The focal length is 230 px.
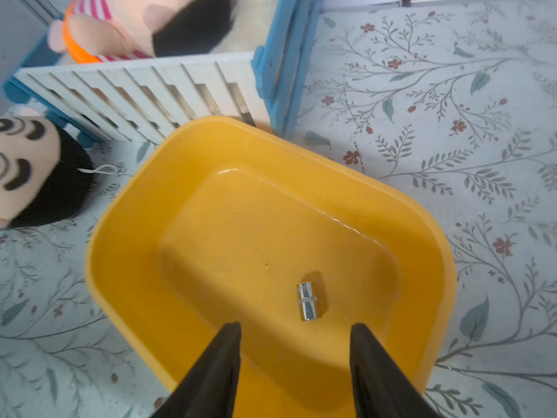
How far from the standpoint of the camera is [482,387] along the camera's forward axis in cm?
15.0

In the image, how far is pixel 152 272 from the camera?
235 mm

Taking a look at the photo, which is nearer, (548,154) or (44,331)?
(548,154)

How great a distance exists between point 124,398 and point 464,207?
0.331 m

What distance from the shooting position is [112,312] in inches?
6.59

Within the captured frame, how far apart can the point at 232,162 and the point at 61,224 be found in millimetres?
234

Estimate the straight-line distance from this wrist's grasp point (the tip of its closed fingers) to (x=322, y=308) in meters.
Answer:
0.103

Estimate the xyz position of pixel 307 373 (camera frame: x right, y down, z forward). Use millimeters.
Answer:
(23, 116, 178)

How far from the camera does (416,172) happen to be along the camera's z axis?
21.5cm

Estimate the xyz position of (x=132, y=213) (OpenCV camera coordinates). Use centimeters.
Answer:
(-12.9, 0.3, 21.6)

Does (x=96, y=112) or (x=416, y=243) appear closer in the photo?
(x=416, y=243)

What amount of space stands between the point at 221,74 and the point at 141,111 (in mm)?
131

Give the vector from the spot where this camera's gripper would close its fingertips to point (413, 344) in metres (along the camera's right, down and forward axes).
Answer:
(0.071, 0.024, 0.035)

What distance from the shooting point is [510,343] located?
0.154 meters

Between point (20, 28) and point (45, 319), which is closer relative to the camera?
point (45, 319)

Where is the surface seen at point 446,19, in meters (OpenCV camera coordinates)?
(0.213, -0.223, 0.277)

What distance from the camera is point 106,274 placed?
0.194 meters

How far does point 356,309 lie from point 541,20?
0.367m

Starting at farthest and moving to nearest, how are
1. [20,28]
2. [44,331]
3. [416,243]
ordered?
[20,28] → [44,331] → [416,243]

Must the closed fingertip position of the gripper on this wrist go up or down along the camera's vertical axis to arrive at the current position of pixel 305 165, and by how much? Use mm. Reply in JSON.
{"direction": "up", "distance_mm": 81}

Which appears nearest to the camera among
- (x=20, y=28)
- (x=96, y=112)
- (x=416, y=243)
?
(x=416, y=243)

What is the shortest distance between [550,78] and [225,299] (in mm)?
376

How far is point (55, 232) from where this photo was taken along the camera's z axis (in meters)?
0.306

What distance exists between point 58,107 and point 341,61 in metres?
0.353

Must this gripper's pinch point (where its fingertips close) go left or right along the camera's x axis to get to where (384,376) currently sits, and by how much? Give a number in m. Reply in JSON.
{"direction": "right", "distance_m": 0.024}

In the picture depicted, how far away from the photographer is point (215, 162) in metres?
0.257

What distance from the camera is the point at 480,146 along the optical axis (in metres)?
0.208
